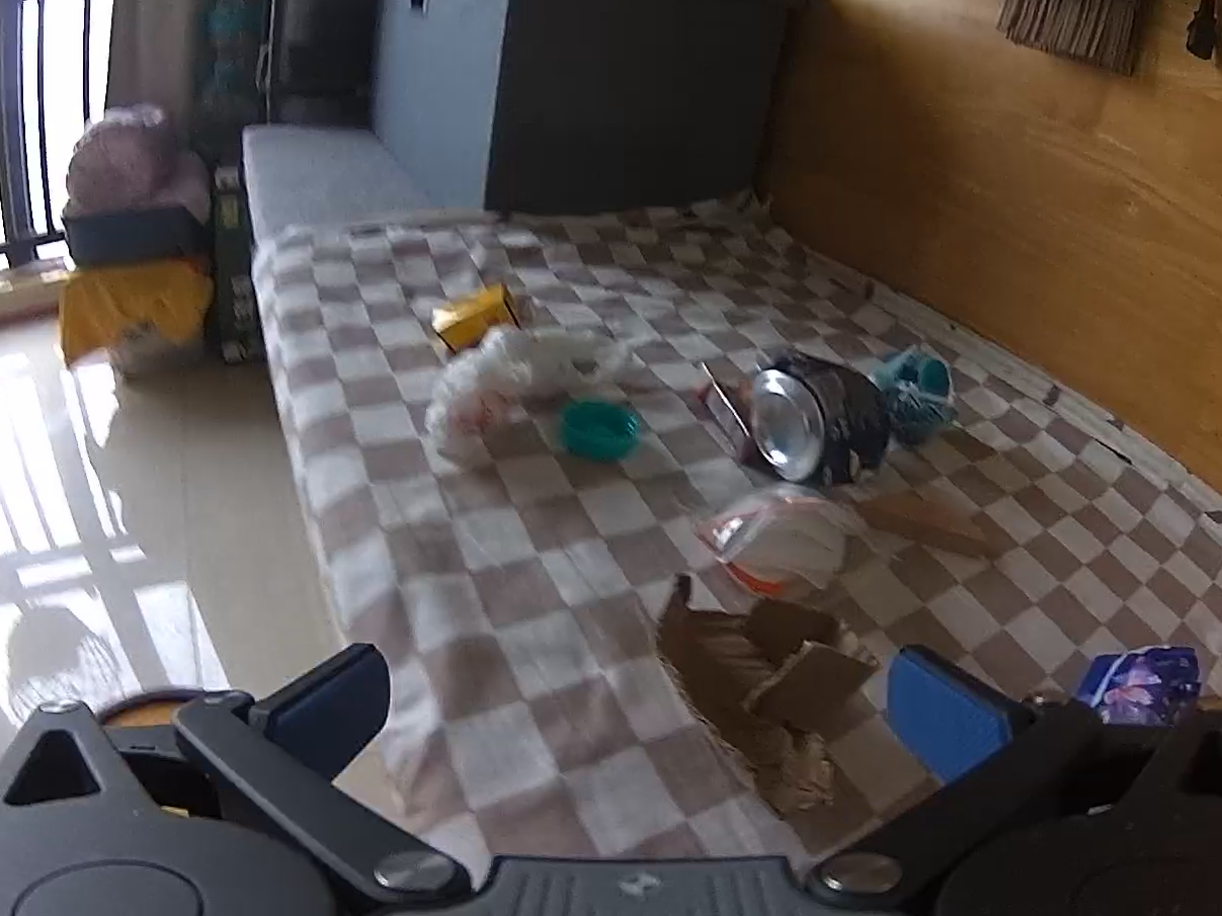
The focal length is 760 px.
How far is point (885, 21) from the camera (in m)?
0.680
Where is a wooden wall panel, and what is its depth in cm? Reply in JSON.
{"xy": [1096, 224], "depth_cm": 54.5}
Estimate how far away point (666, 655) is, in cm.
30.4
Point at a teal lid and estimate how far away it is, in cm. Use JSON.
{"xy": [600, 428], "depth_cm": 48.3}
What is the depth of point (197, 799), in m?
0.083
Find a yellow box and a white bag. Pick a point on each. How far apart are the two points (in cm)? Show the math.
Yellow box: pixel (474, 320), depth ≈ 49.0 cm
White bag: pixel (489, 391), depth ≈ 43.2 cm
Offset in the image plane ≈ 5.9 cm
Depth offset = 49.0 − 43.2 = 5.8 cm
Distance = √(offset in the image plane² + depth offset²) = √(5.9² + 5.8²) = 8.3 cm
